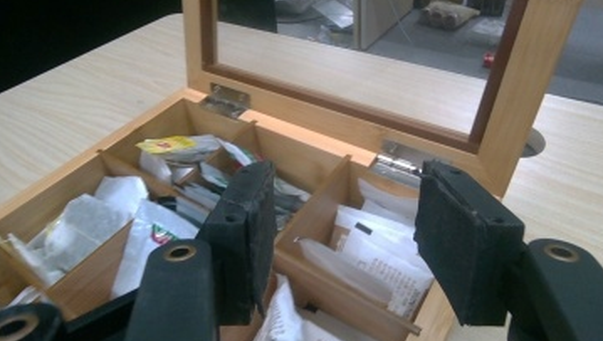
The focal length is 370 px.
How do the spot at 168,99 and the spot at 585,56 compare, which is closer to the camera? spot at 168,99
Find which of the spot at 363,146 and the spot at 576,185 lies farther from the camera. spot at 576,185
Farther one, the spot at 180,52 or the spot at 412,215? spot at 180,52
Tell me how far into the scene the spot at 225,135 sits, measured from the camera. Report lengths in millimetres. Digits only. 257
